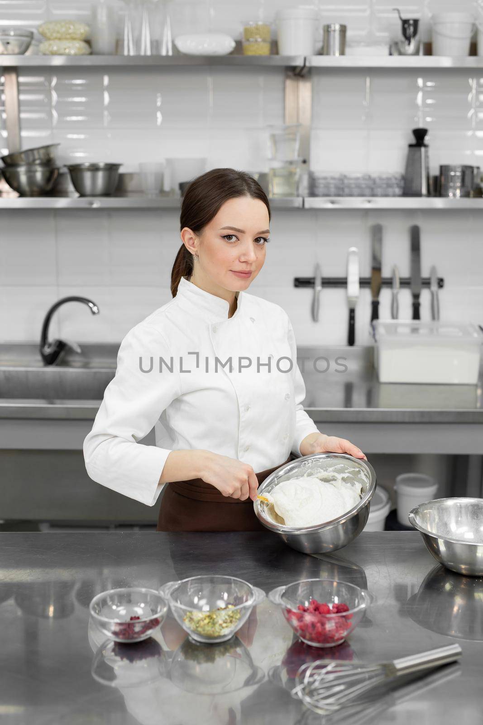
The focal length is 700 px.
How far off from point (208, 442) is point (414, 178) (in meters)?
1.75

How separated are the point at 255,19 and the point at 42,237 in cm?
129

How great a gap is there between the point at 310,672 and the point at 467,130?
2582 millimetres

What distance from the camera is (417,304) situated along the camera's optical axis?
3.06 m

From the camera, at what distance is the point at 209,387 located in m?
1.59

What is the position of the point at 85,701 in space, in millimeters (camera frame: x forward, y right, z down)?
(980, -218, 473)

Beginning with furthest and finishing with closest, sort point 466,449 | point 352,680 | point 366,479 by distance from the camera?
point 466,449
point 366,479
point 352,680

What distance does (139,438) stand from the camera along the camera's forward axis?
1534mm

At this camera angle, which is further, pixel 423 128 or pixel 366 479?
pixel 423 128

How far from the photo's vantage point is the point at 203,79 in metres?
2.96

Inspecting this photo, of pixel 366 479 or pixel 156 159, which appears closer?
pixel 366 479

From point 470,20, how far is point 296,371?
5.72 ft

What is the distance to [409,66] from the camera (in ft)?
8.76

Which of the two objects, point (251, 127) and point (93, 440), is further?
point (251, 127)

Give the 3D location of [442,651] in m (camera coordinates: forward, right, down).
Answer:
(1.05, 0.30, 0.43)

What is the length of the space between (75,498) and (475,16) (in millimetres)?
2606

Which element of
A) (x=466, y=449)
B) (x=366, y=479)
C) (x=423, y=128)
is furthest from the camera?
(x=423, y=128)

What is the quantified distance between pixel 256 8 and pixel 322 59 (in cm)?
47

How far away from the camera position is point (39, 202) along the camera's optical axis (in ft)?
9.09

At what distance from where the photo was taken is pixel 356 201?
9.00 feet

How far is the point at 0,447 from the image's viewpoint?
2529 mm

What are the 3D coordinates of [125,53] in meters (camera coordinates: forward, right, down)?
(2.79, -0.46, -1.23)

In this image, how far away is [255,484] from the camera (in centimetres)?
138
